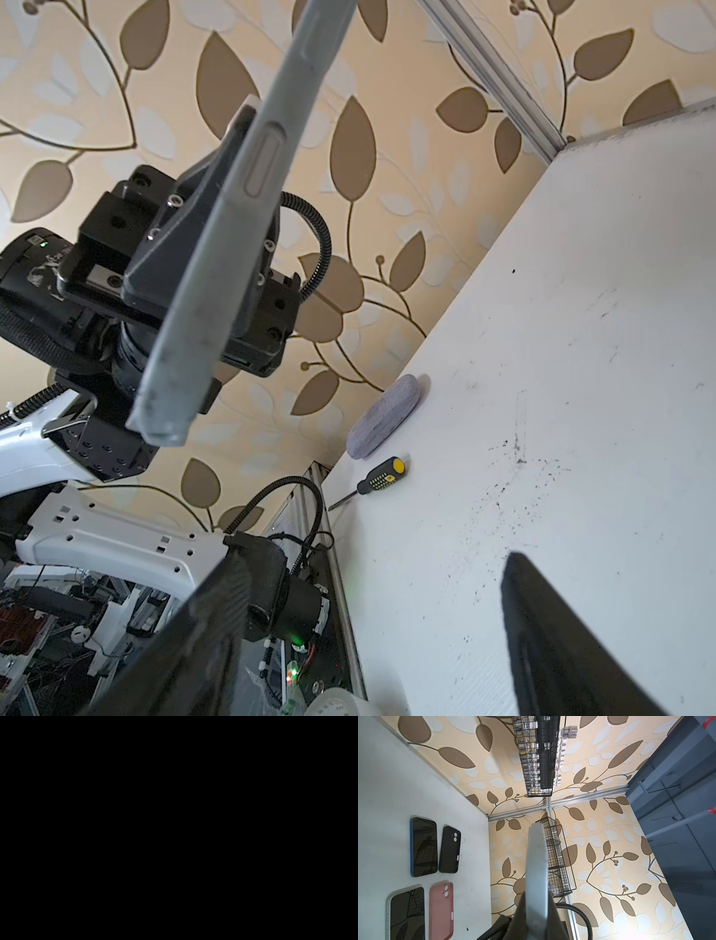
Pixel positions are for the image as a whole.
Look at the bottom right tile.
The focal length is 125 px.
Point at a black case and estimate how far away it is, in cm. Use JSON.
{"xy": [449, 849], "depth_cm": 43.8}
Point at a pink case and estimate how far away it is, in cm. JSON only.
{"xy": [441, 909], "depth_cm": 36.6}
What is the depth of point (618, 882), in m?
0.674
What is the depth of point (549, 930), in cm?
6.0
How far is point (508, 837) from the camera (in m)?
0.834
